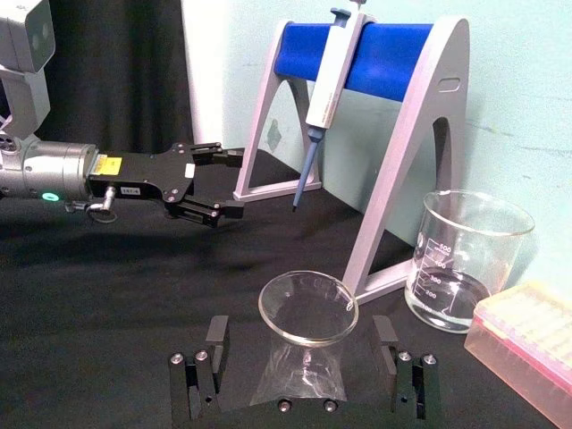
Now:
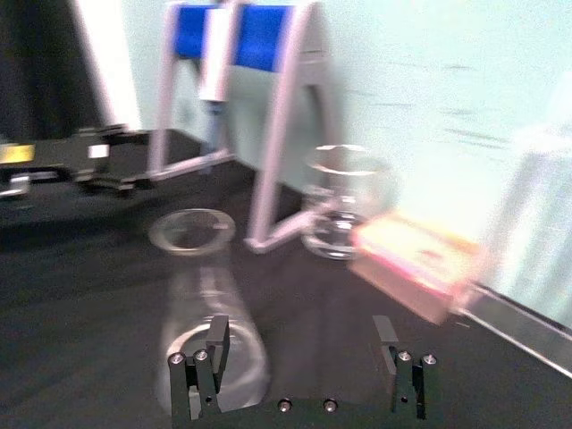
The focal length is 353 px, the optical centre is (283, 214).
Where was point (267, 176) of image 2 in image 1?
[371, 219]
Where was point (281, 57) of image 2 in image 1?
[407, 84]
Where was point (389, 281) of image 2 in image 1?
[522, 376]
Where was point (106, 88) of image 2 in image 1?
[198, 102]
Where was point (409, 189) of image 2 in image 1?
[550, 256]
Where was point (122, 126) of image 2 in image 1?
[215, 145]
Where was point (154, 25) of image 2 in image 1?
[253, 44]
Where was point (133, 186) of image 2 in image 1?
[220, 212]
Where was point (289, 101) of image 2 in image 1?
[412, 136]
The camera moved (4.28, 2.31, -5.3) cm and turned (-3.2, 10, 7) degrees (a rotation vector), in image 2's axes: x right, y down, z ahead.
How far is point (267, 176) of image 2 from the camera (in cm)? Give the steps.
Same point in image 1: (371, 219)
Lens distortion: small
With the camera's turn undone = (371, 219) rotated by (3.2, -10, -7) degrees = (307, 193)
Parallax in x = 307 - 267 = 40 px
Pixels from centre = 307 - 283 = 24 px
Depth = (focal length * move right - pixels from centre * move ahead) / parallax = (353 * 4.28 - 24 * (-5.3)) / 40 = (1510.84 - (-127.2)) / 40 = 1638.04 / 40 = 41.0 cm
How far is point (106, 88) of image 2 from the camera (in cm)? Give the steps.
Same point in image 1: (198, 102)
Lens distortion: small
With the camera's turn undone = (198, 102) rotated by (3.2, -10, -7) degrees = (111, 88)
Parallax in x = 111 - 106 = 5 px, too small to triangulate
Estimated depth ≈ 98.5 cm
